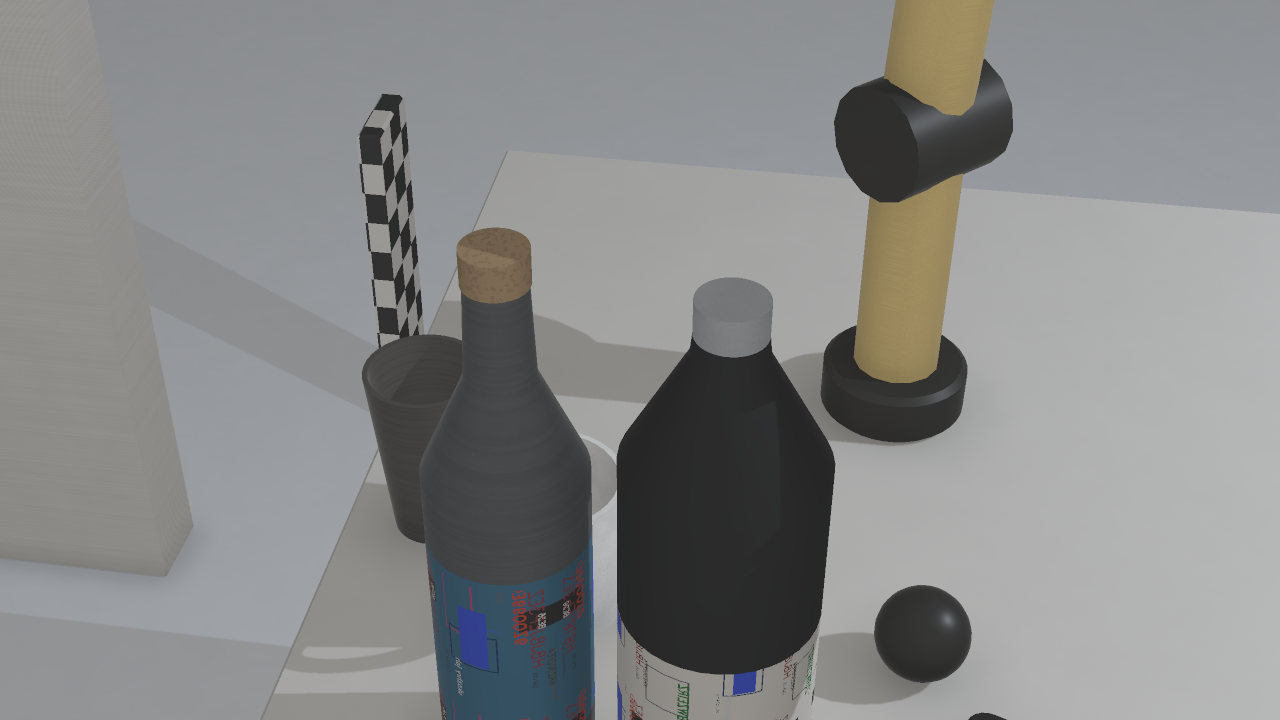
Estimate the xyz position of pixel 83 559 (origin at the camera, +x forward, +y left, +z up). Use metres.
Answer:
(2.193, 0.711, -0.255)

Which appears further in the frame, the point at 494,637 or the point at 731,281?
the point at 494,637

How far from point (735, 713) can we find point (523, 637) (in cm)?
10.9

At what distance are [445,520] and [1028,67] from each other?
2.81 metres

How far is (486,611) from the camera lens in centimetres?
76.1

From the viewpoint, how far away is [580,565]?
769 mm

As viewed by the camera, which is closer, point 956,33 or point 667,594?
point 667,594

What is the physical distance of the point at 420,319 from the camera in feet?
8.09

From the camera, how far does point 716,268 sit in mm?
1222

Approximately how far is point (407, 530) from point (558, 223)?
0.35 metres

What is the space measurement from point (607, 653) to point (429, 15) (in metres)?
2.76

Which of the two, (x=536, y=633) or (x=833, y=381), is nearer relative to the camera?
(x=536, y=633)

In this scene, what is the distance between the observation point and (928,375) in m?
1.06

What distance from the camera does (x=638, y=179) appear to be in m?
1.32

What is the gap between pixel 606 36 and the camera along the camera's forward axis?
3440 millimetres

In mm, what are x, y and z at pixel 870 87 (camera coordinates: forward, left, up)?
(948, -127, 150)

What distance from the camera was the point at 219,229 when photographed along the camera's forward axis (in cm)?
285.5
